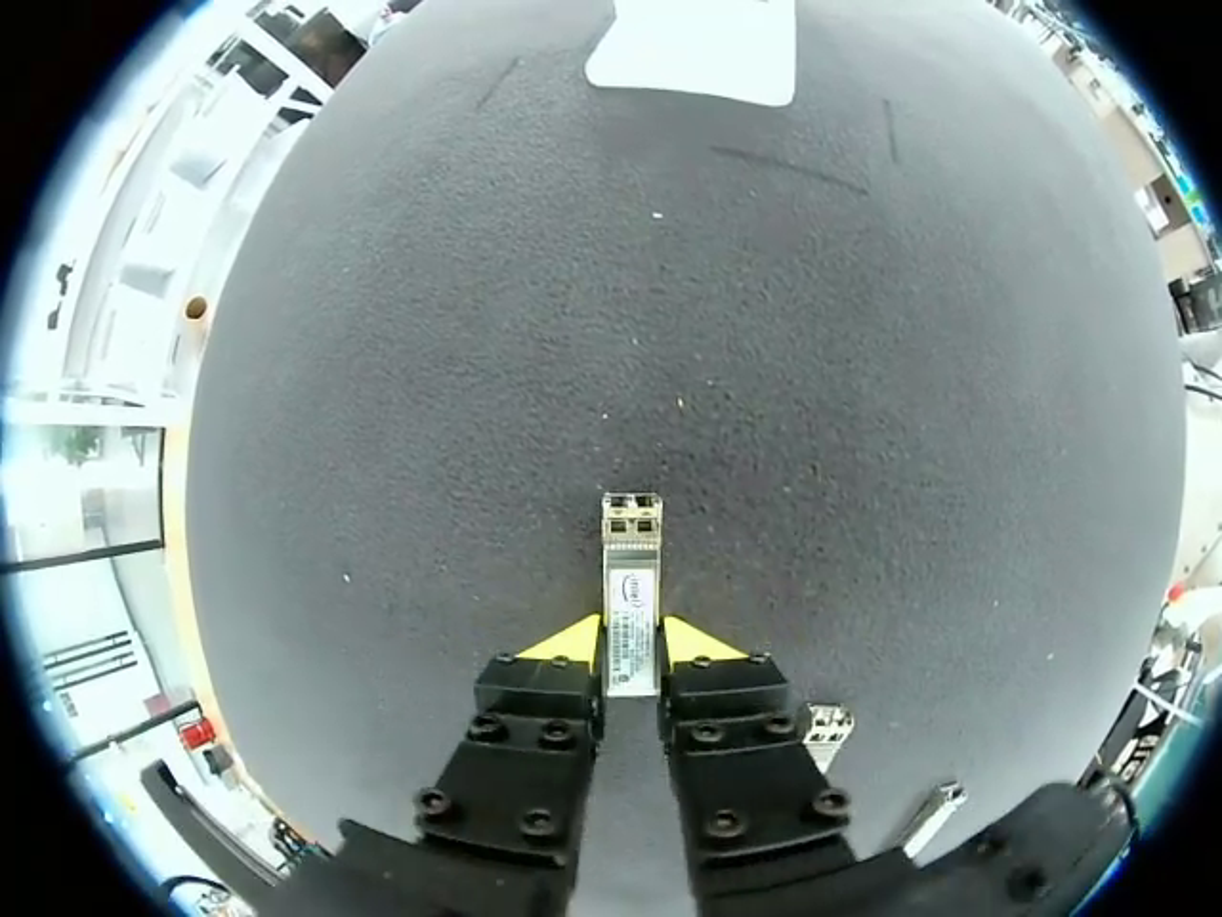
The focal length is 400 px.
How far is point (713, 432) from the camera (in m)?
0.102
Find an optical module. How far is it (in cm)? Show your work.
Position in the image: (631, 554)
Opposite edges: (602, 596), (659, 596)
Size in pixels = 659 - 602 = 57 px
True size ≈ 1.5 cm
Depth = focal length × true size / size in pixels = 400 × 1.5 / 57 = 10.5 cm
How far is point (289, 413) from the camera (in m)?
0.122
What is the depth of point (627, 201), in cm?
10.4
